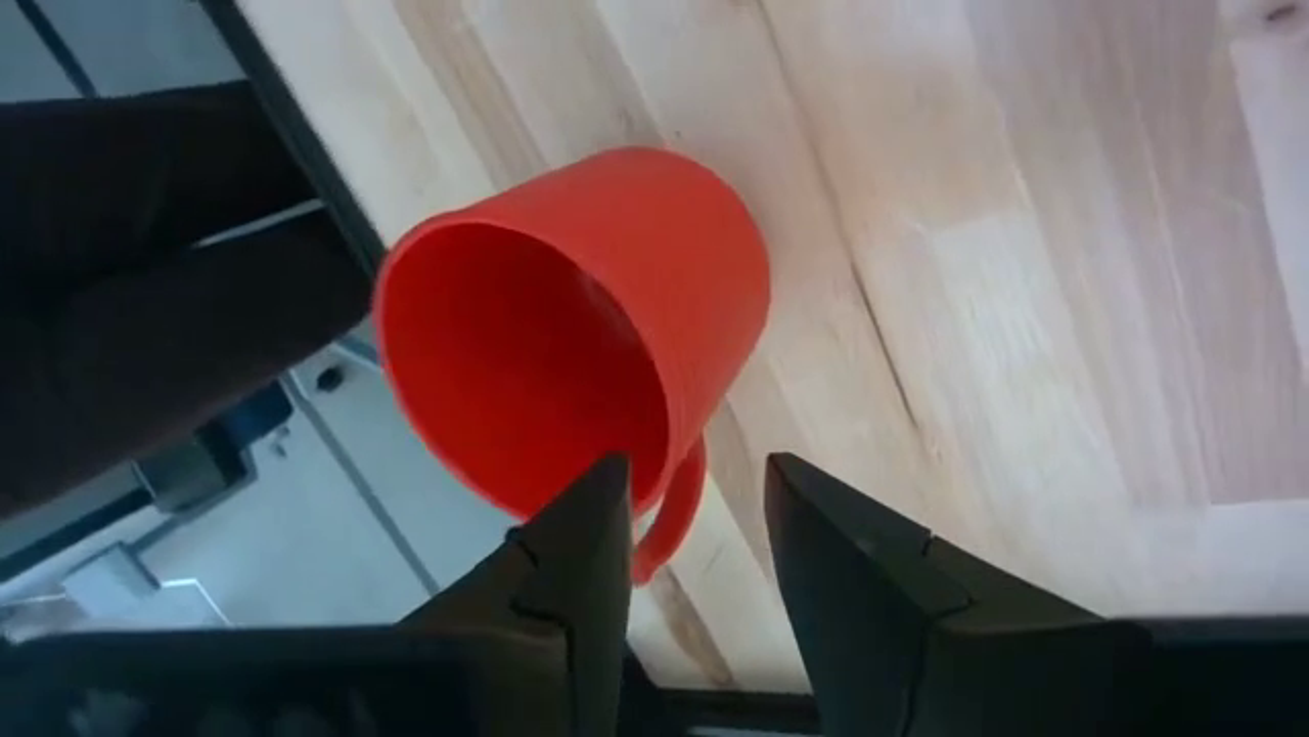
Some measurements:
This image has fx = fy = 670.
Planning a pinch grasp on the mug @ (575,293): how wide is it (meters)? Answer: 0.085 m.
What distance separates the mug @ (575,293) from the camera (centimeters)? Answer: 22.9 cm.
